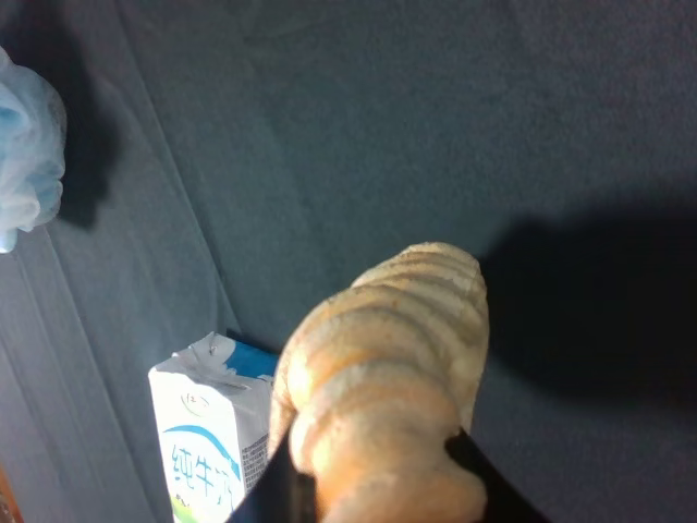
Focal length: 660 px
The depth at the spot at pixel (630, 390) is twenty centimetres.
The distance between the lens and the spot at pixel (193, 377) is thirty centimetres.
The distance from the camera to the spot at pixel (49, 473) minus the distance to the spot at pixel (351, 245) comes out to thirty-four centimetres.
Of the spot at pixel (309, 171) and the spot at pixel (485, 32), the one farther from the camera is the spot at pixel (309, 171).
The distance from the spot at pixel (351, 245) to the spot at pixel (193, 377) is ten centimetres.
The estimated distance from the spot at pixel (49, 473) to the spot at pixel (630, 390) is fifty-six centimetres.
